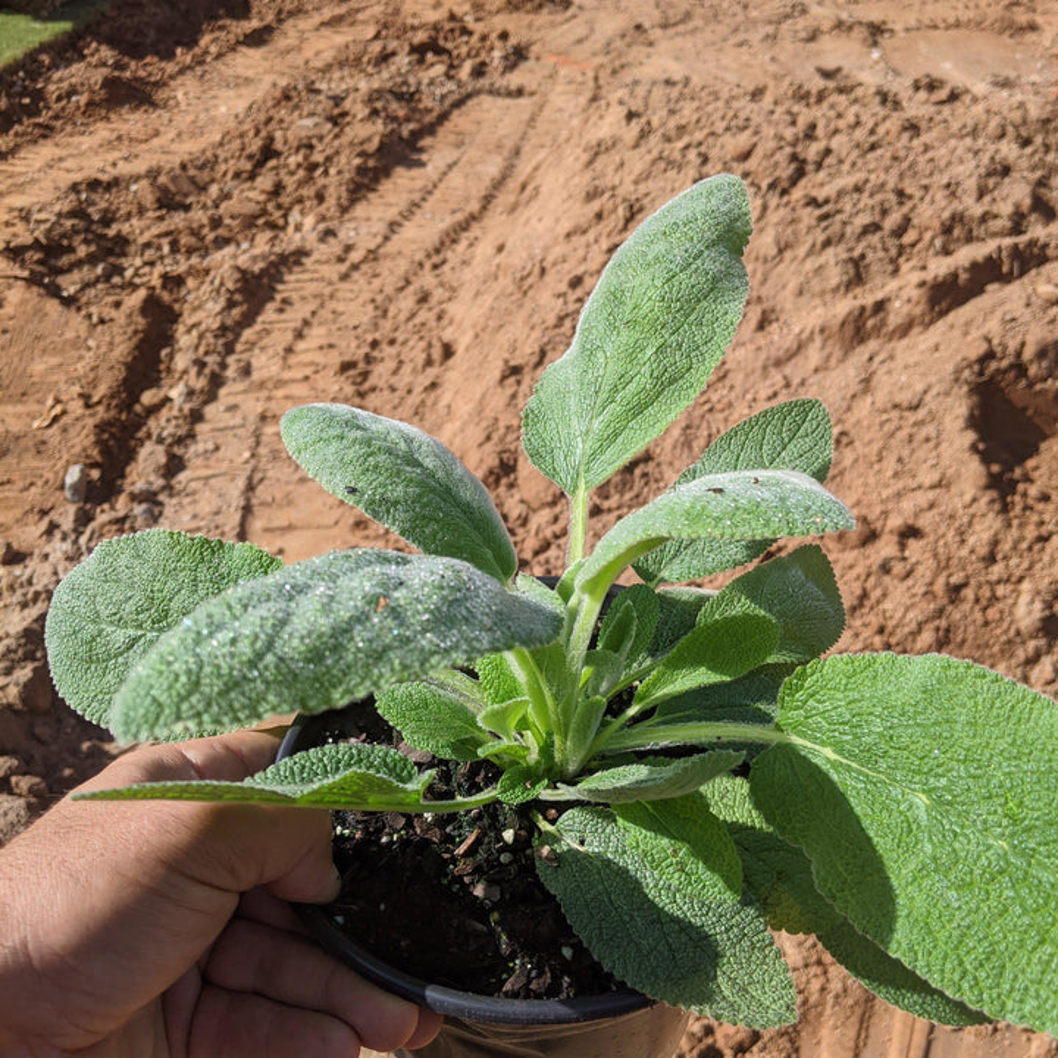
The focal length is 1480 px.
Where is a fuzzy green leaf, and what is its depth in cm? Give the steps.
Pixel: (321, 642)
Endpoints: (118, 695), (550, 612)
Size in the image = √((550 - 118)² + (695 - 612)²) = 440 px
Actual size ≈ 10.2 cm
Depth = focal length × actual size / size in the image = 1480 × 10.2 / 440 = 34.3 cm
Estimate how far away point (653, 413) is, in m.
0.486
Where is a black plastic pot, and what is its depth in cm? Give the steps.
Pixel: (491, 1013)
Endpoints: (279, 757), (667, 1057)
Size in the image = √((667 - 279)² + (1057 - 757)²) = 490 px
Actual size ≈ 15.5 cm
Depth = focal length × actual size / size in the image = 1480 × 15.5 / 490 = 46.8 cm
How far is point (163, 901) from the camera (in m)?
0.457
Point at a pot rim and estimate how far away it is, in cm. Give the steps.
Pixel: (426, 989)
Endpoints: (276, 757), (579, 1021)
Size in the image = √((579 - 276)² + (1021 - 757)²) = 402 px
Actual size ≈ 12.2 cm
Depth = focal length × actual size / size in the image = 1480 × 12.2 / 402 = 44.9 cm
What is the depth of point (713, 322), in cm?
47.9
